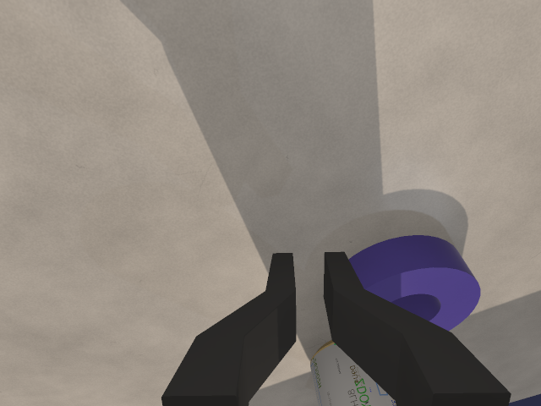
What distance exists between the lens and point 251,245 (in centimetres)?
16.8

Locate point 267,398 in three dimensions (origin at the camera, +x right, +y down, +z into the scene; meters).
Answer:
(-0.002, 0.141, 0.277)

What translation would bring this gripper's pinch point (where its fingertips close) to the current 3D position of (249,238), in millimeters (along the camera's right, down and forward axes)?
(-23, -12, 20)

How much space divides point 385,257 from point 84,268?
13.1 cm

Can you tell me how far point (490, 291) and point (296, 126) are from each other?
0.532 feet

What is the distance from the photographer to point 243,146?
0.134 meters

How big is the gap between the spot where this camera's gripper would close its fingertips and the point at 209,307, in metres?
0.072

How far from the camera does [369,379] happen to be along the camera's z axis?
8.06 inches

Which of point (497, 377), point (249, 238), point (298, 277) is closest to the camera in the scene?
point (249, 238)

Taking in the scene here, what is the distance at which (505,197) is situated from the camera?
0.547 ft

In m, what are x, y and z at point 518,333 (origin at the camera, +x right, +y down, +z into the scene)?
(0.165, 0.087, 0.255)

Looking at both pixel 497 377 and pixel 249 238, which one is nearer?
pixel 249 238

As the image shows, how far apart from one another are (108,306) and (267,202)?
0.318 feet

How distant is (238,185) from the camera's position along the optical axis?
0.145 metres

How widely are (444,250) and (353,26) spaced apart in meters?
0.109

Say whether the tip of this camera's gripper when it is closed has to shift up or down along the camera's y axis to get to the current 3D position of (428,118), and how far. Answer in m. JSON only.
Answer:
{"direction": "up", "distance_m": 0.057}

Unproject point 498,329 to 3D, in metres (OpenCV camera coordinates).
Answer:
(0.147, 0.082, 0.248)

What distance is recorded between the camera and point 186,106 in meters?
0.122

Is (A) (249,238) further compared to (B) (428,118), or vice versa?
(A) (249,238)

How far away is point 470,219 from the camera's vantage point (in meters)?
0.173

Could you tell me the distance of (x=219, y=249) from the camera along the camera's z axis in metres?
0.167

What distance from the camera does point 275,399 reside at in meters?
0.280

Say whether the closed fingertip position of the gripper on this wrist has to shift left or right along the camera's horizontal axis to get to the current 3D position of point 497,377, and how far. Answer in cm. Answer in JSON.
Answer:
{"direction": "right", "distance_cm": 16.5}

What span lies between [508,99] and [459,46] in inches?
1.22

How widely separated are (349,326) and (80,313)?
136 millimetres

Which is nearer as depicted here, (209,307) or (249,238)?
(249,238)

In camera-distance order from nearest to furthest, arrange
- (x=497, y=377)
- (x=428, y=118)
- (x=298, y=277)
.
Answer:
(x=428, y=118)
(x=298, y=277)
(x=497, y=377)
